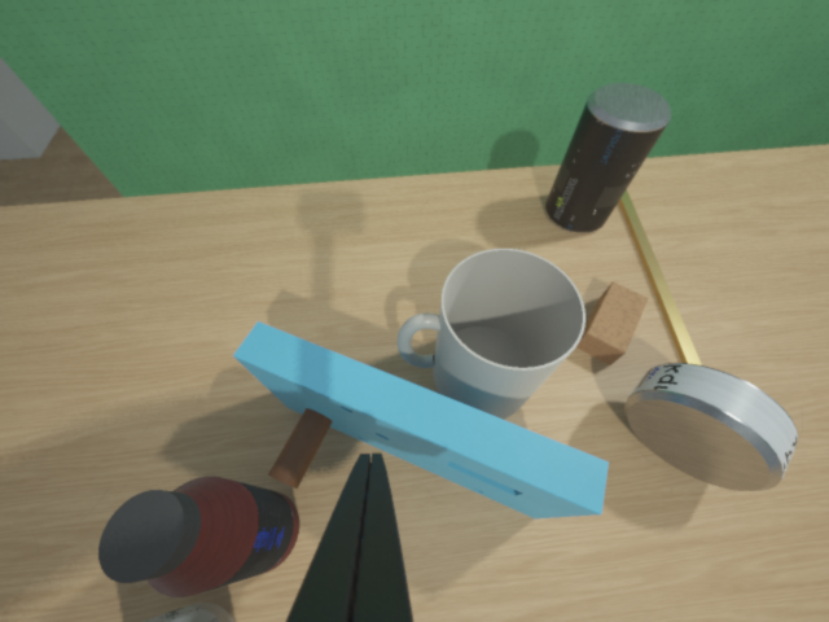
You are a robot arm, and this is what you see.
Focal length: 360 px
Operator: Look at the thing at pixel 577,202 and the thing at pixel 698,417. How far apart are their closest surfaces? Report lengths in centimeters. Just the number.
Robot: 16.6
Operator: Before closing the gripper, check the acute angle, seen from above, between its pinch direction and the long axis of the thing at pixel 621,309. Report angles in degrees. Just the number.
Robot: 54
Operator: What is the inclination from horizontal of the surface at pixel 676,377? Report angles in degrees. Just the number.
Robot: 52
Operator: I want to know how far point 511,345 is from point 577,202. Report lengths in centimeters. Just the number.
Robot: 15.9
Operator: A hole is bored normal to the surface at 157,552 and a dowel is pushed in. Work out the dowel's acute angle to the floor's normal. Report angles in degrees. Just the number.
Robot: 0
